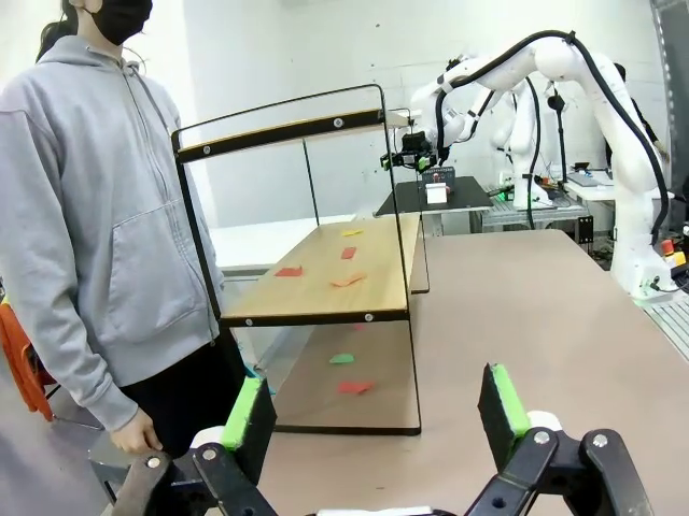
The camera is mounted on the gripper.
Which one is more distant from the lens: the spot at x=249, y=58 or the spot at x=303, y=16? the spot at x=303, y=16
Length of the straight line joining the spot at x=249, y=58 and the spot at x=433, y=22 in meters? 1.60 meters
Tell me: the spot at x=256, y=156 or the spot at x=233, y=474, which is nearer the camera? the spot at x=233, y=474
